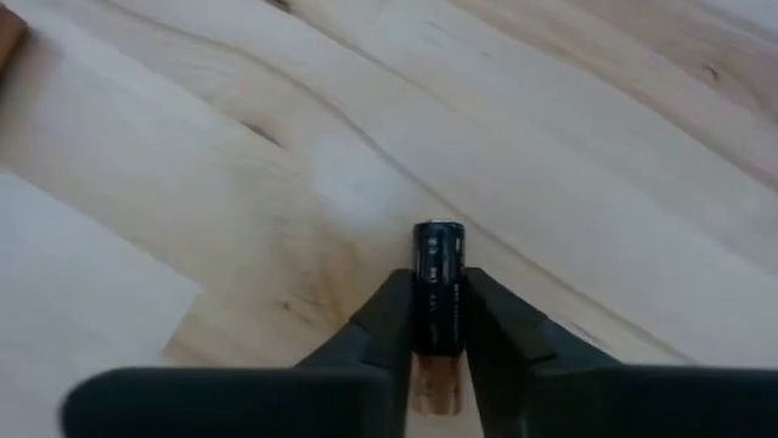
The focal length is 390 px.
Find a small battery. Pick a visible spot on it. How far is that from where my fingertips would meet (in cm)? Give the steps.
Where the fingertips would meet: pixel (433, 288), depth ≈ 10.9 cm
Small battery: pixel (439, 235), depth ≈ 9.4 cm
Ahead = object depth - fingertip depth = 9.4 - 10.9 = -1.5 cm
Right of the fingertips ≈ 0.0 cm
Down from the fingertips ≈ -1.5 cm
Distance = sqrt(ahead^2 + right^2 + down^2) = sqrt((-1.5)^2 + 0.0^2 + (-1.5)^2) = 2.1 cm
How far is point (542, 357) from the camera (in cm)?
6.1
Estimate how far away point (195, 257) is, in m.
0.10
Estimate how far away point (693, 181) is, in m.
0.12
